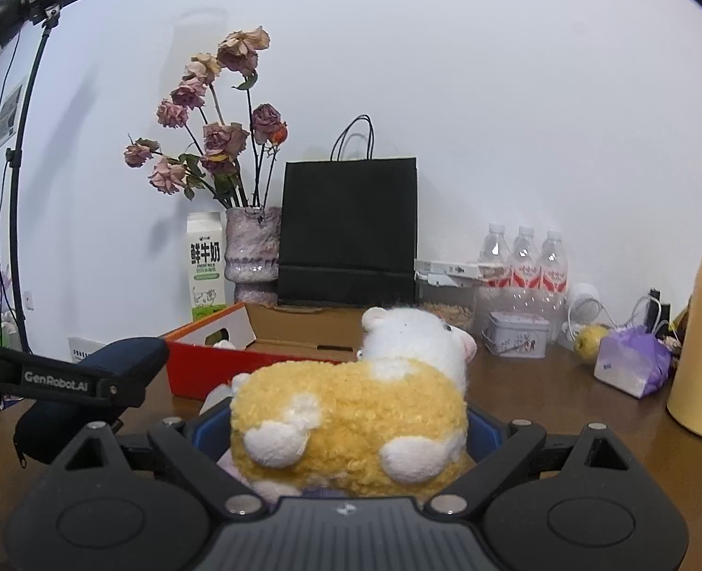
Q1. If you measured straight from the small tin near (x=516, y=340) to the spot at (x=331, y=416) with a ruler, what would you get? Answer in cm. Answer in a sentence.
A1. The distance separating the small tin near (x=516, y=340) and the spot at (x=331, y=416) is roughly 53.4 cm.

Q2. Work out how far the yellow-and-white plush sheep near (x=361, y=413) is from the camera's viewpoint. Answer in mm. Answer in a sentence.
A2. From where the picture was taken, the yellow-and-white plush sheep near (x=361, y=413) is about 89 mm away.

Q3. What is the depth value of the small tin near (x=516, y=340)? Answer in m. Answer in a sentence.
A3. The depth of the small tin near (x=516, y=340) is 0.537 m.

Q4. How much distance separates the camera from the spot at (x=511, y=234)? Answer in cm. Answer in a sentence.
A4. From where the picture was taken, the spot at (x=511, y=234) is about 64.6 cm away.

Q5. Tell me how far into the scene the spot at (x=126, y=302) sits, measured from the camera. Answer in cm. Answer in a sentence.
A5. In this image, the depth of the spot at (x=126, y=302) is roughly 90.1 cm.

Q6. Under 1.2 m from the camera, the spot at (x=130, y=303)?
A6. yes

